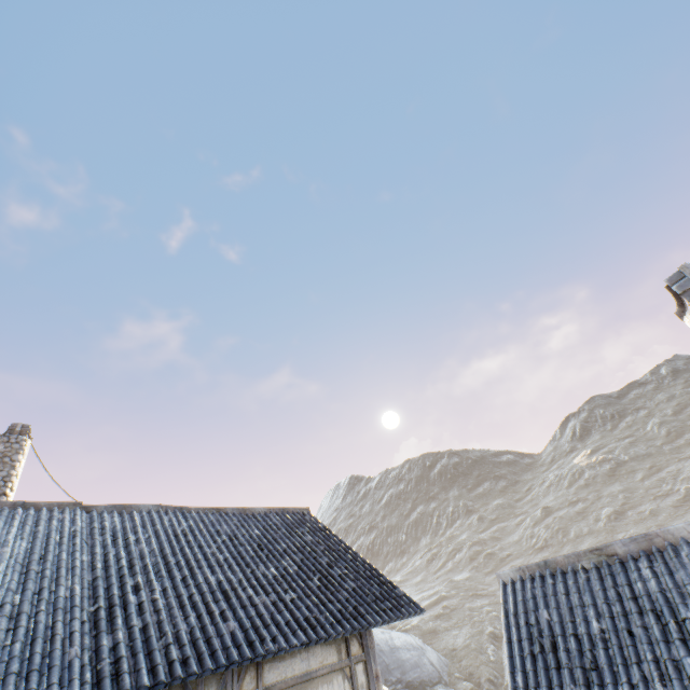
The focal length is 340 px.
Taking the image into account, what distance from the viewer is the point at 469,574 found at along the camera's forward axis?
51219mm

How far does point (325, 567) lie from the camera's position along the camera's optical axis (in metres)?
7.64

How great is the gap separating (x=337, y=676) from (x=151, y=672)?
10.8 ft

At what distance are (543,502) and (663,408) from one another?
38.3 m

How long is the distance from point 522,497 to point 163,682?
88.3m

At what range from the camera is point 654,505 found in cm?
4594

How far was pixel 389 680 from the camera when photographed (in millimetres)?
25562

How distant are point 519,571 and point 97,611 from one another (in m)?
6.92

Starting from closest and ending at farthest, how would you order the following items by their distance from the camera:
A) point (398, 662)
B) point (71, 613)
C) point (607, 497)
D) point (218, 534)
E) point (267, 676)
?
1. point (71, 613)
2. point (267, 676)
3. point (218, 534)
4. point (398, 662)
5. point (607, 497)

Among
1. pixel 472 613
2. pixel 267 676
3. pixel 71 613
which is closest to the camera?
pixel 71 613

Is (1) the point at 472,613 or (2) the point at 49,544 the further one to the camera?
(1) the point at 472,613

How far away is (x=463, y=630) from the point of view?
35750 mm

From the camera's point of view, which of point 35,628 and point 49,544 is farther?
point 49,544

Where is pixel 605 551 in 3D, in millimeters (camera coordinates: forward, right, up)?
(5637, 4254, -3373)

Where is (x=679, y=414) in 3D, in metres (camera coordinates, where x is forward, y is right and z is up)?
(71.00, 68.89, -14.31)

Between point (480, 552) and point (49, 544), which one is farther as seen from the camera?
point (480, 552)

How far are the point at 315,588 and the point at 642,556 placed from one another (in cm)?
559

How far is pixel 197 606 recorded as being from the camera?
5391 millimetres

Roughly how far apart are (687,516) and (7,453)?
2344 inches

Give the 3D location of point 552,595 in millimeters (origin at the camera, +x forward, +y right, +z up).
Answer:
(5742, 3454, -4172)

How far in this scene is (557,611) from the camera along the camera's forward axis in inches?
217

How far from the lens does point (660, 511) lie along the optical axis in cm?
4359

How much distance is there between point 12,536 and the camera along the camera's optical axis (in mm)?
5777
